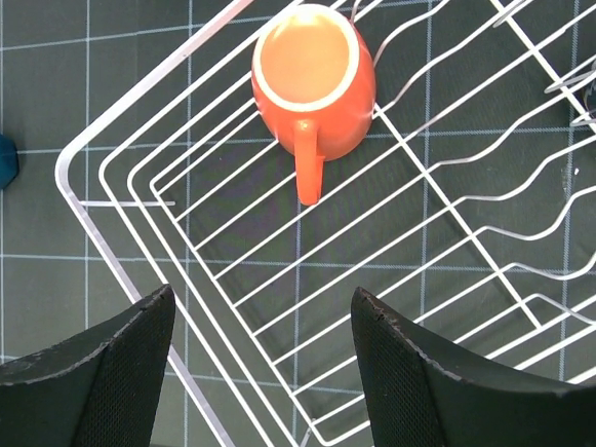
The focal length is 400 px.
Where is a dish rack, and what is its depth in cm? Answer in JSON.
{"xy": [325, 436], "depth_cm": 35.0}
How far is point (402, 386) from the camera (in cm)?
9.1
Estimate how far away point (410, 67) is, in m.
0.327
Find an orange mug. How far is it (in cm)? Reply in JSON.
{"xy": [314, 84], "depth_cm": 21.5}
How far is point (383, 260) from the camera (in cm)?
33.5
